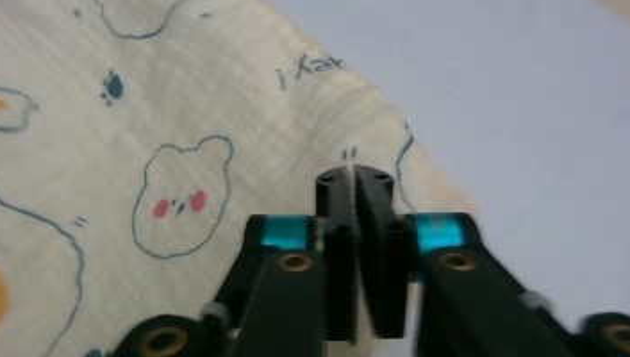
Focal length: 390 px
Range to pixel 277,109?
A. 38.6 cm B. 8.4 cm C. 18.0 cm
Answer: C
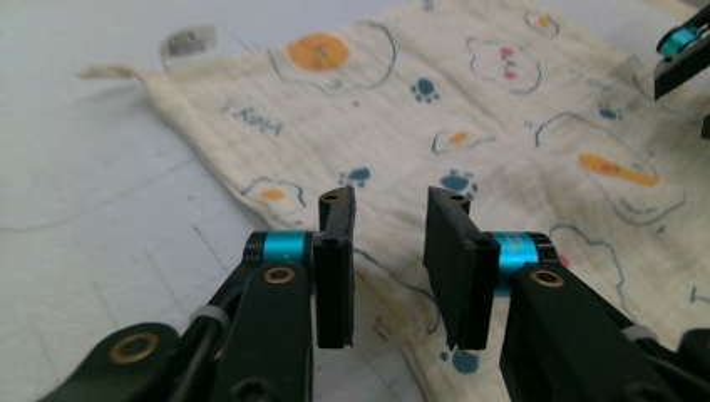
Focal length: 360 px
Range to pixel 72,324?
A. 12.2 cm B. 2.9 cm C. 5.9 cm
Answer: A
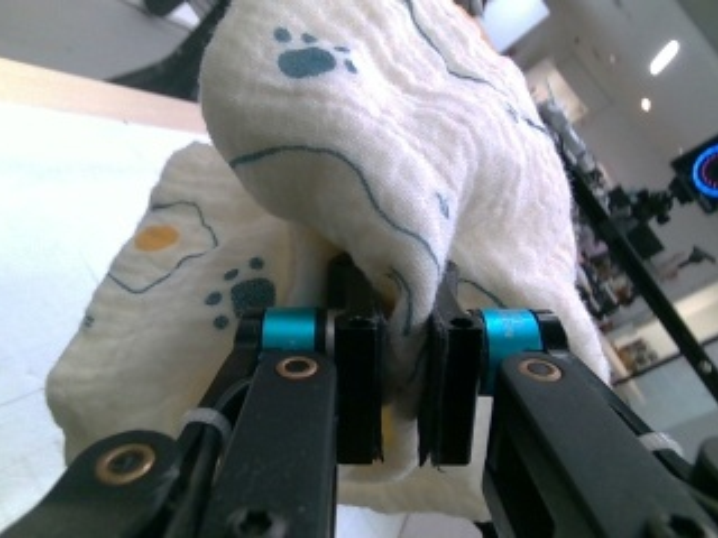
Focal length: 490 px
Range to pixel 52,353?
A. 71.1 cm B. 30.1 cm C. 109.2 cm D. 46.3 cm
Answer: B
